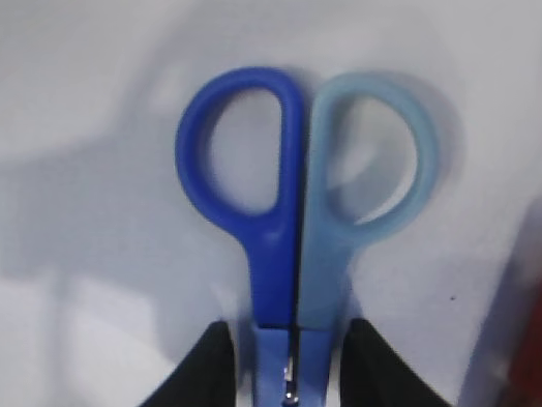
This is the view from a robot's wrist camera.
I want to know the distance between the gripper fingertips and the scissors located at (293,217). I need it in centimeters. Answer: 3.2cm, roughly.
